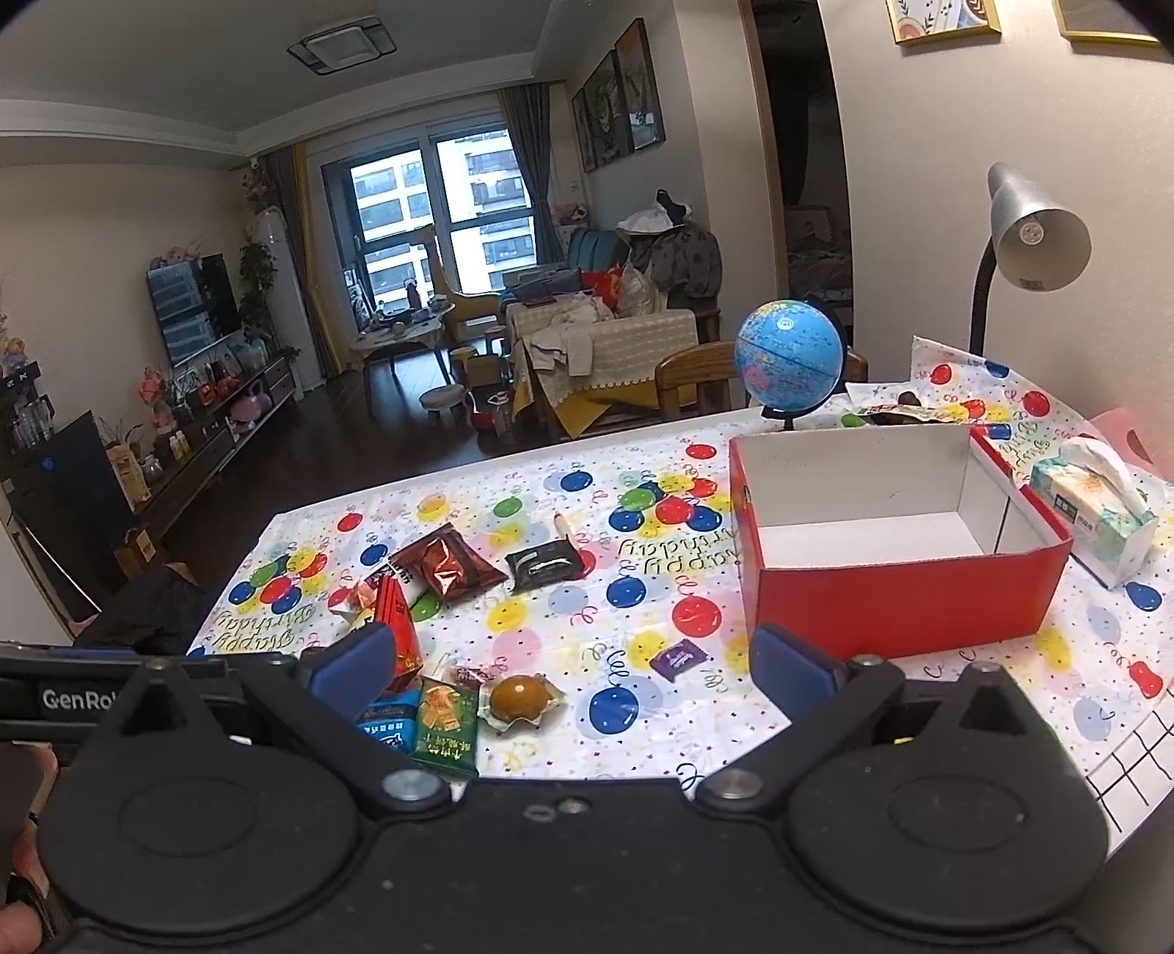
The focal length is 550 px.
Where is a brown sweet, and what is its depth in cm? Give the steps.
Pixel: (519, 697)
Endpoints: (489, 697), (550, 699)
Apparent size = √((550 - 489)² + (699 - 697)²) = 61 px
Actual size ≈ 4.7 cm
Depth = focal length × actual size / apparent size = 550 × 4.7 / 61 = 42.4 cm
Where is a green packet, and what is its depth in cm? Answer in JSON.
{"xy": [446, 720], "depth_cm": 38.5}
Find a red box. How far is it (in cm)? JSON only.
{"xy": [886, 541], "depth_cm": 51.0}
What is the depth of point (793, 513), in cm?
55.6
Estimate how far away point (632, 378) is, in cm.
222.8
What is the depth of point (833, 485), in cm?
53.3
